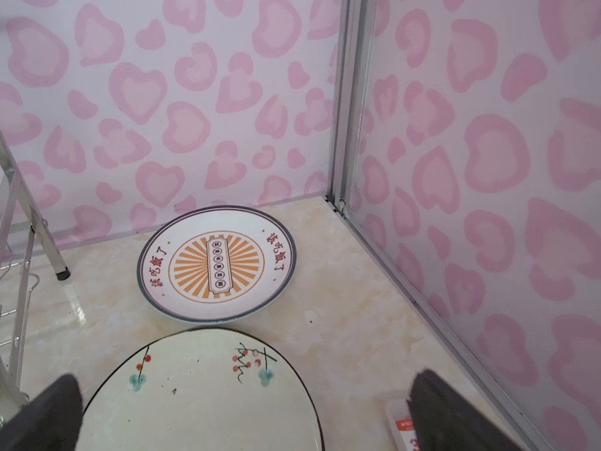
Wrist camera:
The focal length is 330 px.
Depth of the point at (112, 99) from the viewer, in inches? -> 15.5 inches.
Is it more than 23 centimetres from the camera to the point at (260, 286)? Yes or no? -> Yes.
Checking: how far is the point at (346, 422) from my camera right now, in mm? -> 303 millimetres.
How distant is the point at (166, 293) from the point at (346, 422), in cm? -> 22.3 centimetres.
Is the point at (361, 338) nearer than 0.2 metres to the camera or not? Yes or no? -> No.
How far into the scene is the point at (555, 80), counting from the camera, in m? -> 0.287 metres.
